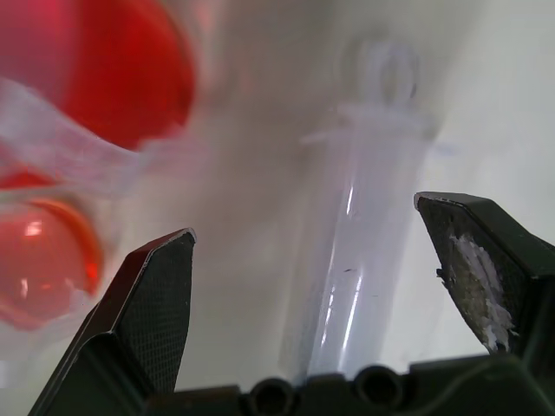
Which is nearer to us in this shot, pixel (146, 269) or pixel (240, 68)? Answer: Pixel (146, 269)
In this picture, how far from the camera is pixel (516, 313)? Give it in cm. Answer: 6.2 cm
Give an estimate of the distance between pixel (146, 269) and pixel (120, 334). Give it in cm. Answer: 1.5 cm
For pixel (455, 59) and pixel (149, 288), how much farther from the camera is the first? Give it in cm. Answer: 5.2 cm
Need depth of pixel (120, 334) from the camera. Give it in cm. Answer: 6.0 cm
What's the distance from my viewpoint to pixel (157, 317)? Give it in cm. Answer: 7.3 cm
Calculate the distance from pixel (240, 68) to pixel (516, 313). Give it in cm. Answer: 11.8 cm
